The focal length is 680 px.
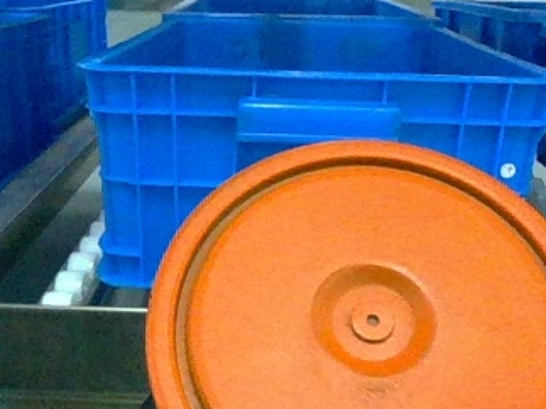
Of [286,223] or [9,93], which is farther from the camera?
[9,93]

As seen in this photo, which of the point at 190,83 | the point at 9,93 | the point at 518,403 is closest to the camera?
the point at 518,403

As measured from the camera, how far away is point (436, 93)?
44.3 centimetres

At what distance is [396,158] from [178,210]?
40.6 centimetres

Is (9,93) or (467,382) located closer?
(467,382)

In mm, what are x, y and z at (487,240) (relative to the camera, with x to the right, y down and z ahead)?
(22, 4, 69)

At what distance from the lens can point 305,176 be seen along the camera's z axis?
2.79 inches

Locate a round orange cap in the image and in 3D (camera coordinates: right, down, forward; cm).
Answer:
(376, 343), at (1.0, 1.4, 6.6)

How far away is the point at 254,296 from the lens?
0.219 feet

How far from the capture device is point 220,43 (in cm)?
84.4

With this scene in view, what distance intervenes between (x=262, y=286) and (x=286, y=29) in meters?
0.810

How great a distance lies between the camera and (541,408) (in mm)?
64

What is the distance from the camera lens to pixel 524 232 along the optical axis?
6.9 centimetres

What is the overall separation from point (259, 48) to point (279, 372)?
813 mm

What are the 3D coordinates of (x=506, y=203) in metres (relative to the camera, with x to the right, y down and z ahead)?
(0.024, 0.000, 0.069)

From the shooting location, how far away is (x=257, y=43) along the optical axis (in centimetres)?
84.7

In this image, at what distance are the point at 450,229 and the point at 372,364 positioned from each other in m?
0.016

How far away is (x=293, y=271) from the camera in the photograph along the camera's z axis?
67mm
